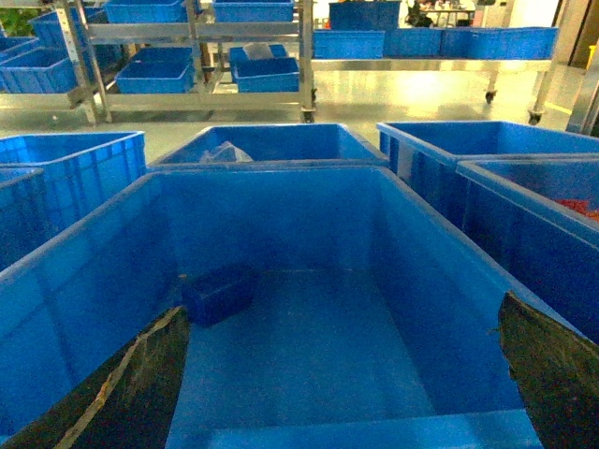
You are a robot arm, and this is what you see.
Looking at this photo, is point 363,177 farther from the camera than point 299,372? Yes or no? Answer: Yes
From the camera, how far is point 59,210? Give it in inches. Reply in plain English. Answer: Around 23.3 inches.
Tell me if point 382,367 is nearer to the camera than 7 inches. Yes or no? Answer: No
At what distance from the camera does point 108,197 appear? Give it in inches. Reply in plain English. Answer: Point 108,197 sits about 29.1 inches away.
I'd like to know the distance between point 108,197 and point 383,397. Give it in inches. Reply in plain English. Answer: That's roughly 25.4 inches.
